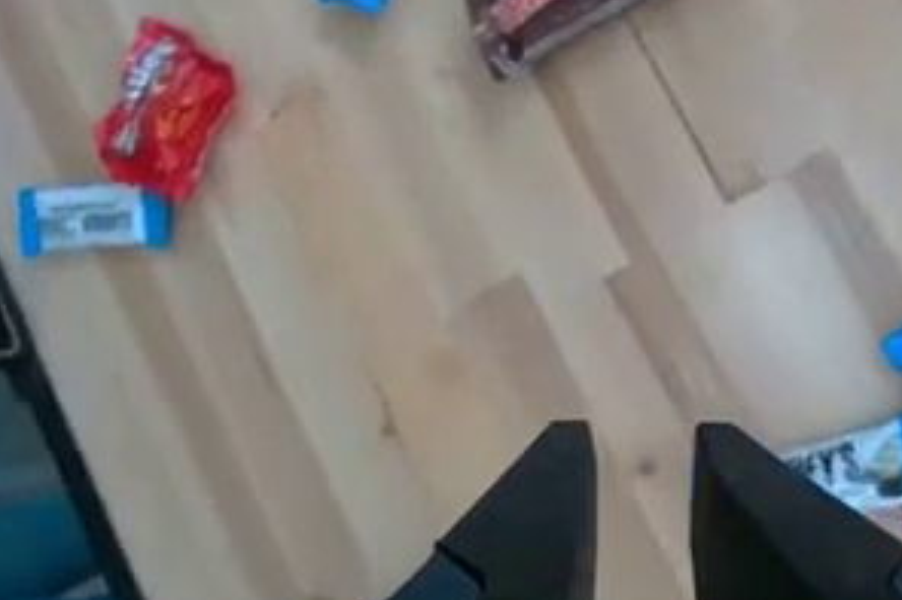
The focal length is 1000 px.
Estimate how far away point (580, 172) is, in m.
0.396
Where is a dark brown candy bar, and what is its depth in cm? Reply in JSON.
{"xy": [534, 10], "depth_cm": 38.0}
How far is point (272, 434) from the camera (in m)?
0.468
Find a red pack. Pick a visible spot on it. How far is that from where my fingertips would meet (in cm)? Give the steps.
Where the fingertips would meet: pixel (664, 479), depth ≈ 10.9 cm
Red pack: pixel (156, 135), depth ≈ 45.3 cm
Forward = object depth - fingertip depth = 45.3 - 10.9 = 34.4 cm
Right of the fingertips ≈ -19.9 cm
Down from the fingertips ≈ -9.8 cm
Total distance = √(forward² + right² + down²) = √(34.4² + (-19.9)² + (-9.8)²) = 40.9 cm
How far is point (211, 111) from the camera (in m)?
0.457
